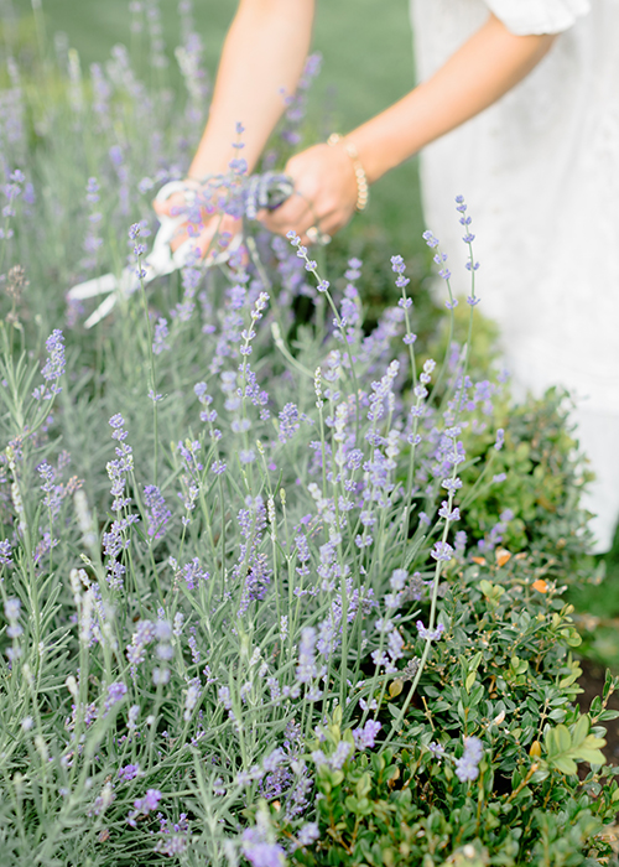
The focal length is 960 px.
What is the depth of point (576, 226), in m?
0.953
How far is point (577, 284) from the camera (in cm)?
96.6
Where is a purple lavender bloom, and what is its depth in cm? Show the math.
Location: (52, 365)
Edges: (46, 399), (58, 330)
Size in pixels = sqrt((58 - 46)^2 + (399 - 330)^2) = 70 px
True size: about 4.3 cm
Distance = focal length * true size / size in pixels = 960 * 4.3 / 70 = 59.0 cm
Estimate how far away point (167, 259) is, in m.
0.792
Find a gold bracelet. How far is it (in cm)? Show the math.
Location: (357, 170)
Edges: (337, 133), (367, 206)
Size in pixels = sqrt((367 - 337)^2 + (206 - 133)^2) = 79 px
True size: about 6.6 cm
Distance = focal length * true size / size in pixels = 960 * 6.6 / 79 = 80.2 cm
